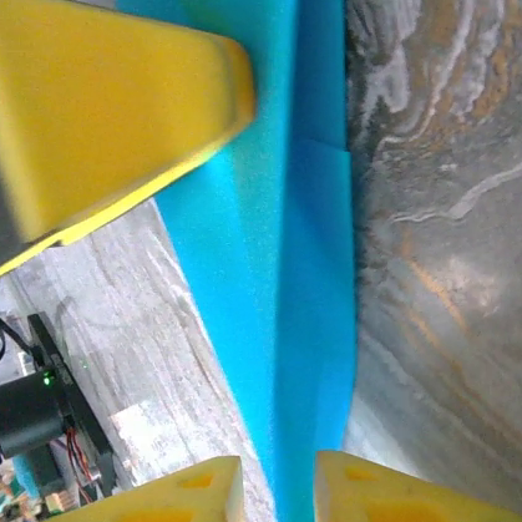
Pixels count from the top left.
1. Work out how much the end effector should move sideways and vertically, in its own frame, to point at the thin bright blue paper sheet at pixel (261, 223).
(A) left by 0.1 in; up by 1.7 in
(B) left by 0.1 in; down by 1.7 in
A
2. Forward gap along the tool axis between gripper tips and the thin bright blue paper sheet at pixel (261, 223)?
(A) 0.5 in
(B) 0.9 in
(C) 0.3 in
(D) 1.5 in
B
